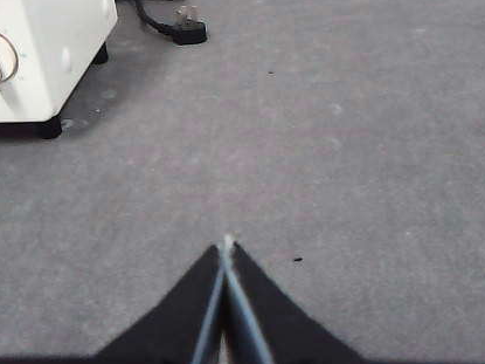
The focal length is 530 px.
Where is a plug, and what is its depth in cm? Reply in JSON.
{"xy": [189, 32], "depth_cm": 55.7}
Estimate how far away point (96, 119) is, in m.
0.432
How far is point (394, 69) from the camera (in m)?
0.481
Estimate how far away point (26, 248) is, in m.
0.309
